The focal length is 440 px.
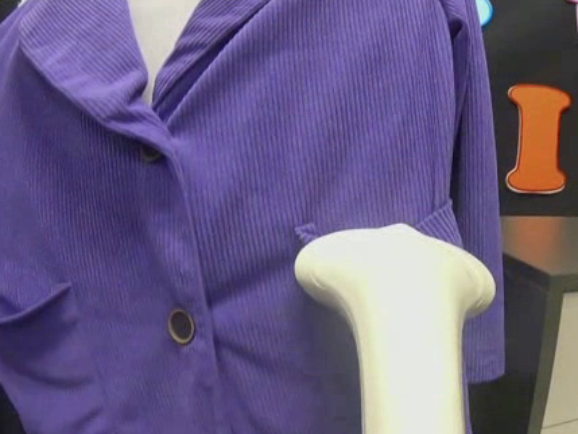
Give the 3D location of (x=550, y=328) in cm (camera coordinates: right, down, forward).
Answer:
(20.4, 9.4, 29.2)

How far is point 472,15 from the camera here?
1.020 ft

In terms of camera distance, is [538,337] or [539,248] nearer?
[538,337]

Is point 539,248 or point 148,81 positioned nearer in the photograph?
point 148,81

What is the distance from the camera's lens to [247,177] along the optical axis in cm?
27.8

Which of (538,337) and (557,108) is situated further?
(557,108)

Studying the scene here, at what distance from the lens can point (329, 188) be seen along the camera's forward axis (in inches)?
11.09

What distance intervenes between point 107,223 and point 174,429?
0.17 m

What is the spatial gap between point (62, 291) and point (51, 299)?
10mm

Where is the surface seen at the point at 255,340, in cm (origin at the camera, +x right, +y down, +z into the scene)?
(-2.3, 8.7, 27.1)

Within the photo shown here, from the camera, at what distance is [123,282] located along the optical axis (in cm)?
28.2

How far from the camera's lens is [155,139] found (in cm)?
26.3

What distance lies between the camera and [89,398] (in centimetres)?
28.1

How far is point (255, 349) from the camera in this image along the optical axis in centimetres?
27.1

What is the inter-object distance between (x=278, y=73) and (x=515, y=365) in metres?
0.34

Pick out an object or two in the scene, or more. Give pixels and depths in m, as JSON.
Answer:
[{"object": "purple jacket", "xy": [196, 237], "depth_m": 0.271}]

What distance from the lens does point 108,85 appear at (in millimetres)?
276

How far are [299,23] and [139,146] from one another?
0.14m
